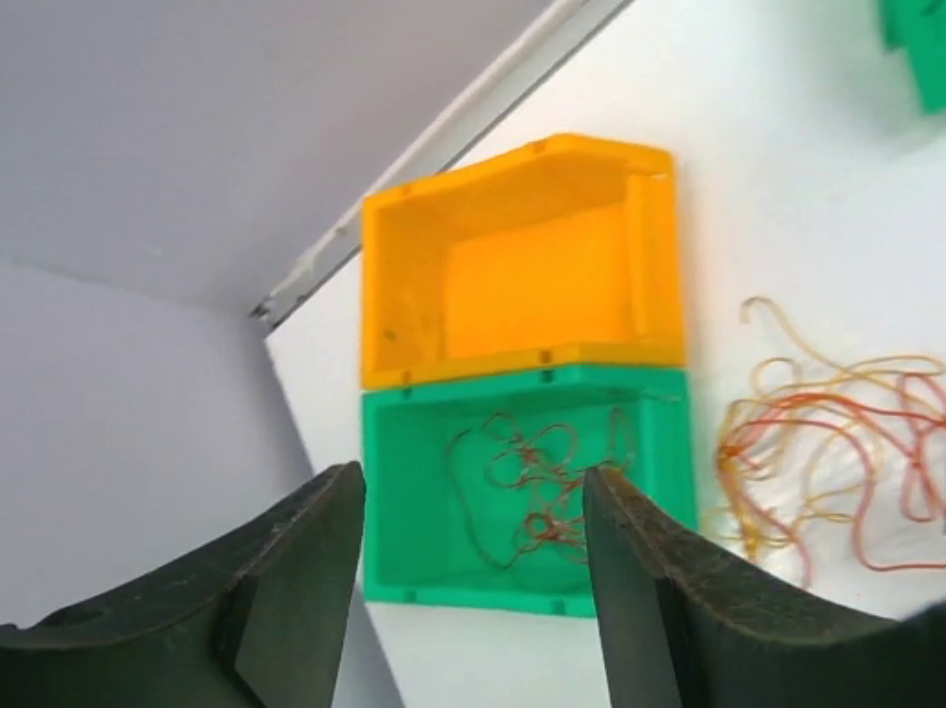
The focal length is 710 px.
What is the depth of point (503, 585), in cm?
37.9
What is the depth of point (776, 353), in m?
0.374
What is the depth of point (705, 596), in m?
0.079
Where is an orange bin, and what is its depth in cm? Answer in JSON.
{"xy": [527, 258], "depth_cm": 45.6}
